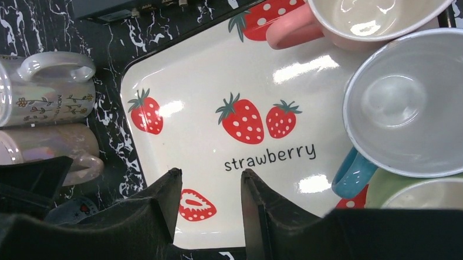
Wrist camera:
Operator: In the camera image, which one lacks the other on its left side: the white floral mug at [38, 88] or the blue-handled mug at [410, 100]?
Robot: the white floral mug
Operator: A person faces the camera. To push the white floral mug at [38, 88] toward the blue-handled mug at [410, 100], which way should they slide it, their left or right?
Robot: left
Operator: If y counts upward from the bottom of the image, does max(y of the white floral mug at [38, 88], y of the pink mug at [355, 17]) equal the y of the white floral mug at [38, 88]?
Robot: no
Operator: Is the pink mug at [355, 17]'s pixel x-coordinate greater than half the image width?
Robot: yes
